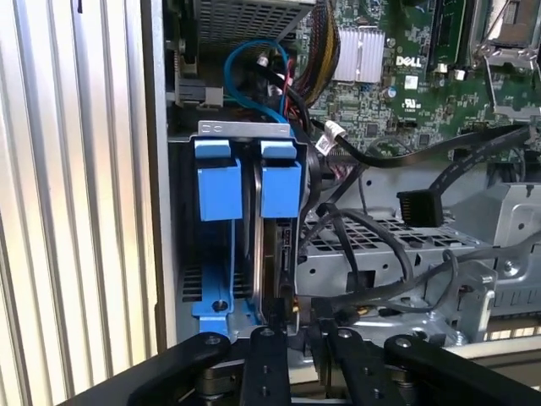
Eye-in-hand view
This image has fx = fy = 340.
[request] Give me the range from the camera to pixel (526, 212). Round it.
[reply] about 0.28 m
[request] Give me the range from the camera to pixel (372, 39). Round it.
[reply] about 0.28 m
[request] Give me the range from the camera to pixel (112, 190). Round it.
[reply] about 0.30 m
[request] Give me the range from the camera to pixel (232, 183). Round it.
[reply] about 0.16 m
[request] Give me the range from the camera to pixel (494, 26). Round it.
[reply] about 0.31 m
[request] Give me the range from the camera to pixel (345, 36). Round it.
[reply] about 0.28 m
